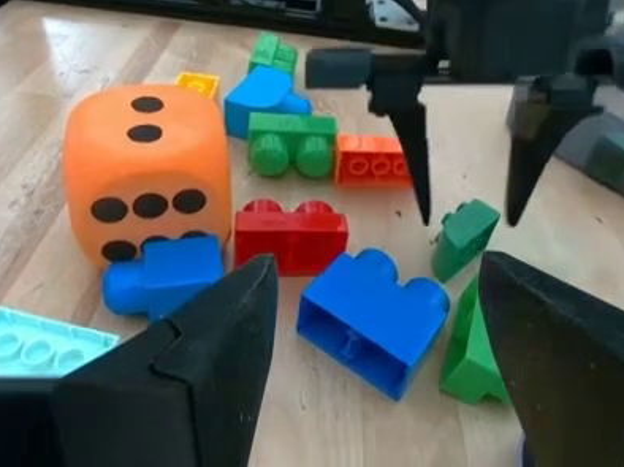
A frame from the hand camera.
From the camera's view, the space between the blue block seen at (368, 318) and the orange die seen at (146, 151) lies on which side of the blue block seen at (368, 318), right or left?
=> Left
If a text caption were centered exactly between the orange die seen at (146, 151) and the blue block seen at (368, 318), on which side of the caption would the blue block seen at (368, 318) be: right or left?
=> Right
